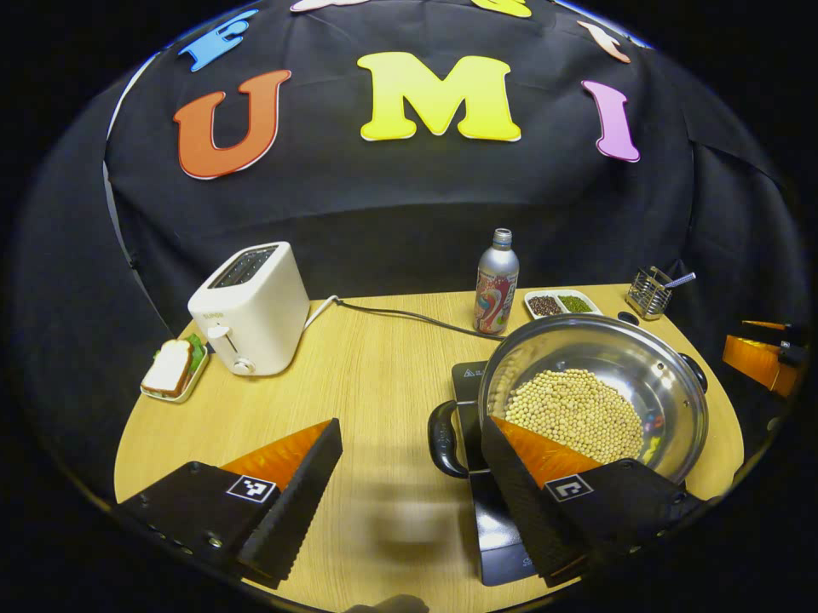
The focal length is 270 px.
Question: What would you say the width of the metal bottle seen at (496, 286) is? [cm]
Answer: About 5.8 centimeters.

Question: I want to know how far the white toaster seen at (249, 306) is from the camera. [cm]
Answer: It's 28.3 centimeters away.

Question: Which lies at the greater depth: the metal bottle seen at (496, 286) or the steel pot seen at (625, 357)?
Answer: It would be the metal bottle.

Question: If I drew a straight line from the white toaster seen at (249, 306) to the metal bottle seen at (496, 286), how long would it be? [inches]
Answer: 12.7 inches

